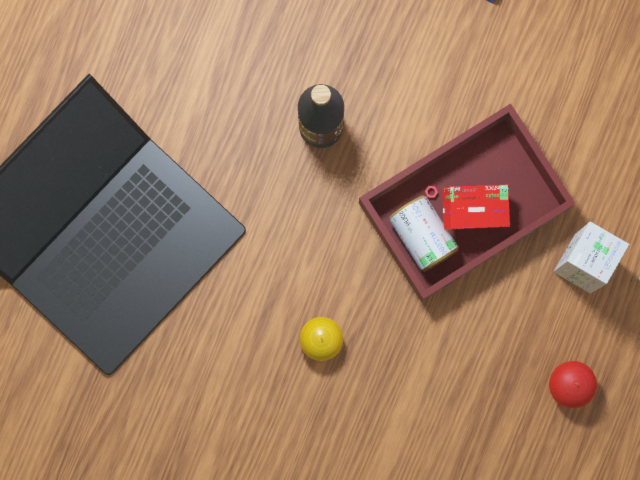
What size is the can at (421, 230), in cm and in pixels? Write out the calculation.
Physical size: about 11.0 cm
Edges: (405, 205), (441, 261)
Apparent size = sqrt((441 - 405)^2 + (261 - 205)^2) = 67 px
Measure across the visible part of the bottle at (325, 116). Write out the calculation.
Physical size: about 7.3 cm
Edges: (298, 116), (343, 116)
Apparent size = 343 - 298 = 45 px
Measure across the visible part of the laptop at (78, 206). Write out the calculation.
Physical size: about 38.8 cm
Edges: (16, 148), (179, 301)
Apparent size = sqrt((179 - 16)^2 + (301 - 148)^2) = 224 px
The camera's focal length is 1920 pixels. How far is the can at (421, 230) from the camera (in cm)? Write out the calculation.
Distance from the camera = focal length * physical size / apparent size = 1920 * 11.0 / 67 = 315.2 cm
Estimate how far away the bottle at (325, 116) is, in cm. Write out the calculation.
Distance from the camera = focal length * physical size / apparent size = 1920 * 7.3 / 45 = 311.5 cm
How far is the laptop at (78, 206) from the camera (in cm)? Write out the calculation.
Distance from the camera = focal length * physical size / apparent size = 1920 * 38.8 / 224 = 332.6 cm
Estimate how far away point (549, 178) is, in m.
3.214
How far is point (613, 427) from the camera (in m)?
3.227
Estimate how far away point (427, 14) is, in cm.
330.4
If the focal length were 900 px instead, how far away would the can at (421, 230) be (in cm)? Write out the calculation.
Distance from the camera = focal length * physical size / apparent size = 900 * 11.0 / 67 = 147.8 cm
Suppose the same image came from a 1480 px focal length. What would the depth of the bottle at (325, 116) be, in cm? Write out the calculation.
Distance from the camera = focal length * physical size / apparent size = 1480 * 7.3 / 45 = 240.1 cm
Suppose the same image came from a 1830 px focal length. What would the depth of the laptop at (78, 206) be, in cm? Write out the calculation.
Distance from the camera = focal length * physical size / apparent size = 1830 * 38.8 / 224 = 317.0 cm
